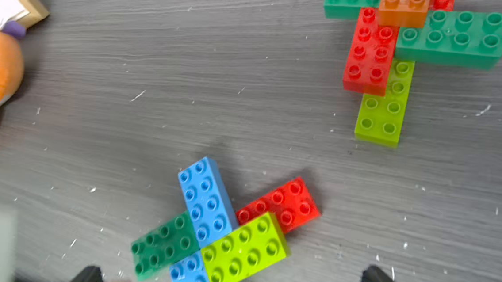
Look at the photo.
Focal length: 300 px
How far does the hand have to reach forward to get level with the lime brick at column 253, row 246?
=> Roughly 10 cm.
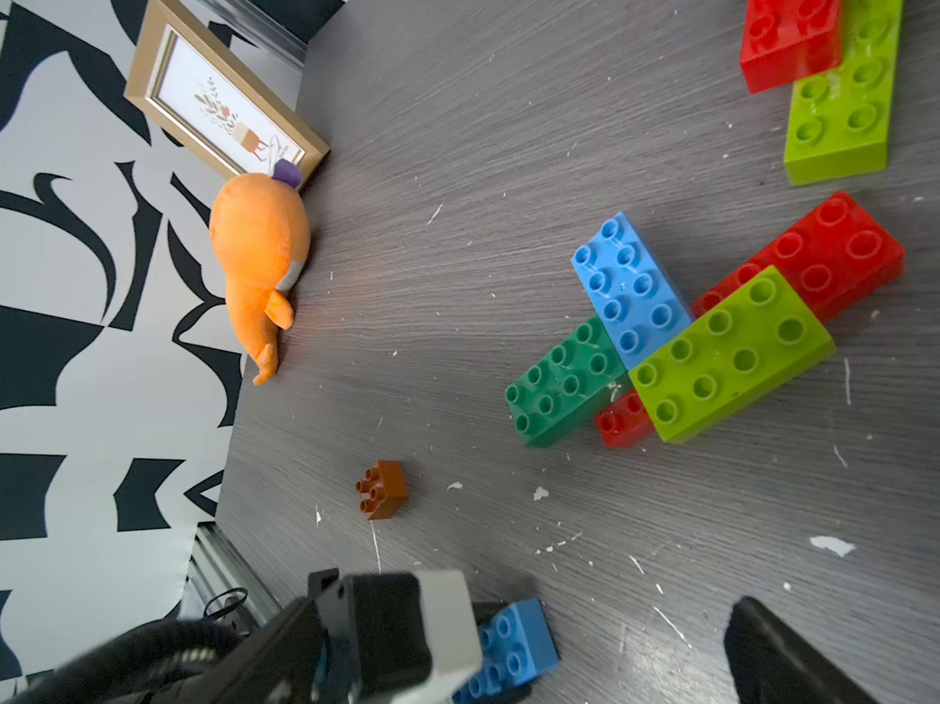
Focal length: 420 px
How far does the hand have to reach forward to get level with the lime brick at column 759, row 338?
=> Roughly 8 cm.
